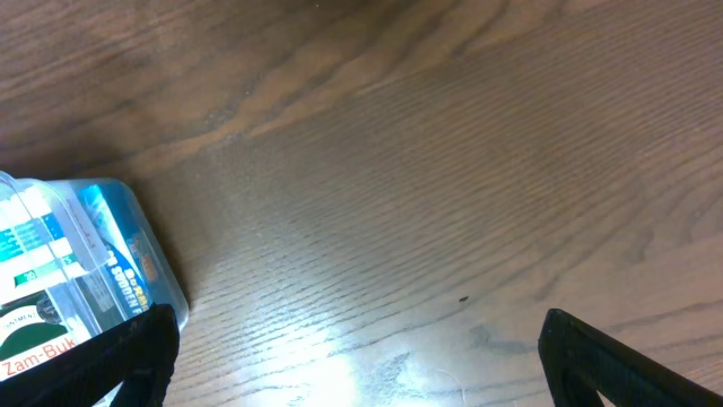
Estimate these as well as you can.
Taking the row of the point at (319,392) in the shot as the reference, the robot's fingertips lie above it.
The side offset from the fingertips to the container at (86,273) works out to 5.8 in left.
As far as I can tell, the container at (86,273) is 7.7 in from the camera.
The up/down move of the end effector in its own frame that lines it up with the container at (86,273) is 1.7 in down.
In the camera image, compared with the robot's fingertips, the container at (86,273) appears higher.
